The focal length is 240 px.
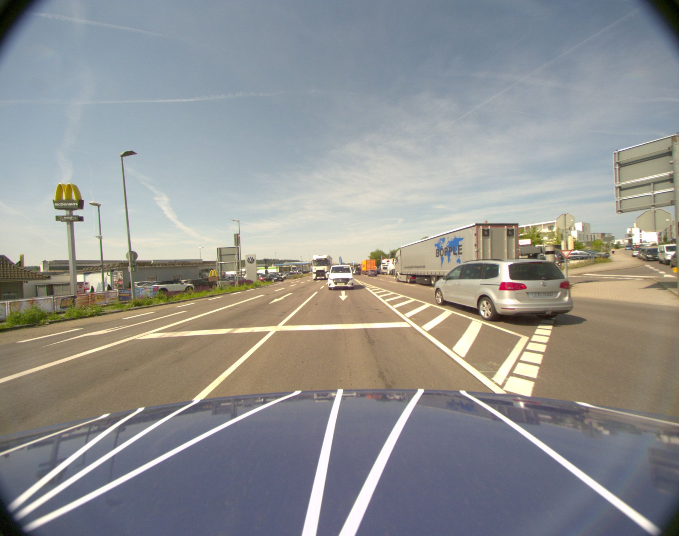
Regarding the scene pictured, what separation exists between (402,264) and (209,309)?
66.3 ft

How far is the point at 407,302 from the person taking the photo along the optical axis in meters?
11.3

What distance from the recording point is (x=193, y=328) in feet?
25.0

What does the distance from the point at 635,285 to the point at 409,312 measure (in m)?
14.7

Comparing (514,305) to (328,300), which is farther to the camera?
(328,300)

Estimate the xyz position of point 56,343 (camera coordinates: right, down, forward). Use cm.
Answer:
(-822, 209, 690)

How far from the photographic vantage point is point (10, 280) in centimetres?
1612

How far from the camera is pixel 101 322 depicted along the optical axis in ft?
32.8

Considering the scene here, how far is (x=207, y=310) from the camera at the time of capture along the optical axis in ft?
38.5

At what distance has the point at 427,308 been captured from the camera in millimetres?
9434

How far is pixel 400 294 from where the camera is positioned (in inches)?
582

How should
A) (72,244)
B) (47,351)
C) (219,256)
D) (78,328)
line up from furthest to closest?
(72,244) > (219,256) > (78,328) > (47,351)

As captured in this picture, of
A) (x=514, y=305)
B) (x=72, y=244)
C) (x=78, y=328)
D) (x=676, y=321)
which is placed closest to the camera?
(x=514, y=305)

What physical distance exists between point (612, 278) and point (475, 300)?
18971mm

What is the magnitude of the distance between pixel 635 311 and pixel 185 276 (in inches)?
1729

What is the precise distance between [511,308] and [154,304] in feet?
57.4

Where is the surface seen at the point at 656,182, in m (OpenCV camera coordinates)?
(12.69, -3.55, 9.60)

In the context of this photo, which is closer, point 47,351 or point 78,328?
point 47,351

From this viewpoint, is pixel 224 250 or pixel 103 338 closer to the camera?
pixel 103 338

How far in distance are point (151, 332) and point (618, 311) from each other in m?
15.5

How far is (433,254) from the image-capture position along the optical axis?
1866cm

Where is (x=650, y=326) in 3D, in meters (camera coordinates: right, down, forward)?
(8.03, 1.45, 6.18)

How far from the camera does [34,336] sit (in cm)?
801
